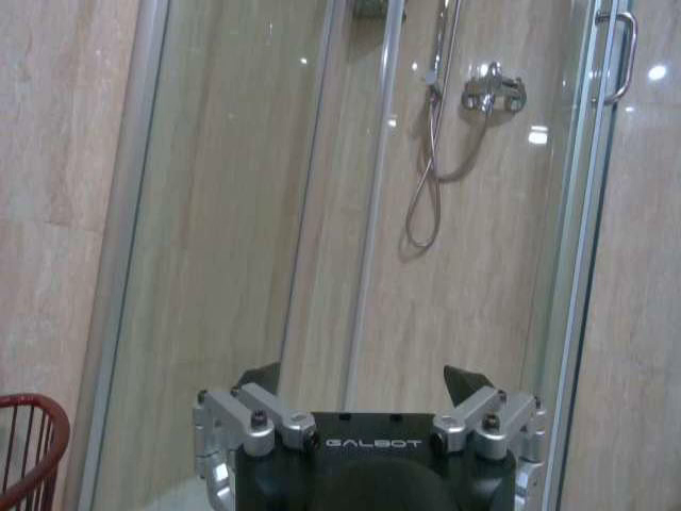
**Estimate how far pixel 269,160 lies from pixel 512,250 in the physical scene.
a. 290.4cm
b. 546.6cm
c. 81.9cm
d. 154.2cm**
c. 81.9cm

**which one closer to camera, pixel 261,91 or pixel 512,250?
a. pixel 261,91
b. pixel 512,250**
a. pixel 261,91

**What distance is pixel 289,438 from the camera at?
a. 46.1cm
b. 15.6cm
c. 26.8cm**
b. 15.6cm

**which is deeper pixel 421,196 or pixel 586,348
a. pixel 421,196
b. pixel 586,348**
a. pixel 421,196

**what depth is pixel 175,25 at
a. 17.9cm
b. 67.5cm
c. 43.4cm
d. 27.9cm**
b. 67.5cm

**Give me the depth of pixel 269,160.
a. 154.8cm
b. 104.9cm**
b. 104.9cm

